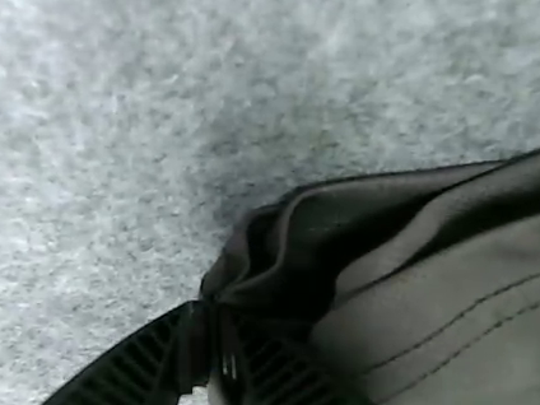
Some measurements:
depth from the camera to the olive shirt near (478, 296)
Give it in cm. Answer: about 12.3 centimetres
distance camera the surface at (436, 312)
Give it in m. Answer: about 0.124 metres
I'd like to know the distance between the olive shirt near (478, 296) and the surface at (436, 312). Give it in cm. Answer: about 0.9 centimetres
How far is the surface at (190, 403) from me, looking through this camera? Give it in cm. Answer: about 18.0 centimetres
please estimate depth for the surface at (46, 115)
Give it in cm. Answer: about 10.0 centimetres
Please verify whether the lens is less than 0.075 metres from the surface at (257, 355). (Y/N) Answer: N
